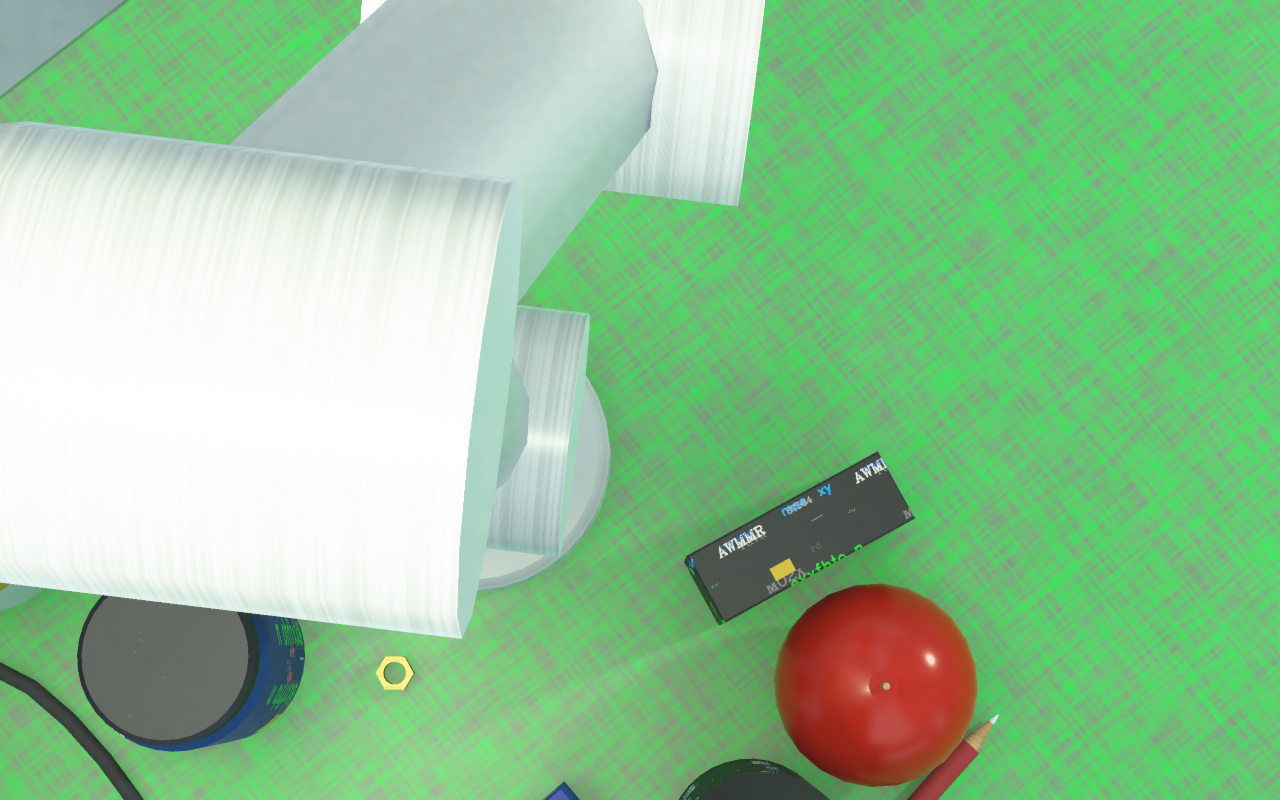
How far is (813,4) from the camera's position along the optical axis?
40.30 inches

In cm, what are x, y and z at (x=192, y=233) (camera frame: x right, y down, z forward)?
(-7.3, -2.7, 41.1)

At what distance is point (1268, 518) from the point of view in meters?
1.003

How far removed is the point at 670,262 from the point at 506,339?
55.6 centimetres

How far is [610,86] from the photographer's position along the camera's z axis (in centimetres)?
53.0

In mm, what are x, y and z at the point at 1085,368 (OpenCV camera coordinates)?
(177, -13, 1009)

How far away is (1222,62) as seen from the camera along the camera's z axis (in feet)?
3.350

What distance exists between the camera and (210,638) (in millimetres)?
881

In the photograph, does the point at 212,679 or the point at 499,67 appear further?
the point at 212,679

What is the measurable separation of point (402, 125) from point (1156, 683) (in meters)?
0.606

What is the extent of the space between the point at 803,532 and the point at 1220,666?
18.8 centimetres

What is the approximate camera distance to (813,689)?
0.934 meters

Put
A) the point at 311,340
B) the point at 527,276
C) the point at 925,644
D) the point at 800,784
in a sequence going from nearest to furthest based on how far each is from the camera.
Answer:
the point at 311,340 → the point at 527,276 → the point at 800,784 → the point at 925,644

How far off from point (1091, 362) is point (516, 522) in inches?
11.89

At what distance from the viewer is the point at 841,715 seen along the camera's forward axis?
92.9 centimetres

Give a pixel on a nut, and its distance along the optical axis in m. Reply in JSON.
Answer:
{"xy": [383, 677], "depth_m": 0.990}

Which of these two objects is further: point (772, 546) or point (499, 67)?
point (772, 546)

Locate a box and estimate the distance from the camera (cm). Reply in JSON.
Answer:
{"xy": [798, 538], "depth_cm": 93.5}

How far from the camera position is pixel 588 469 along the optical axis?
0.970 metres
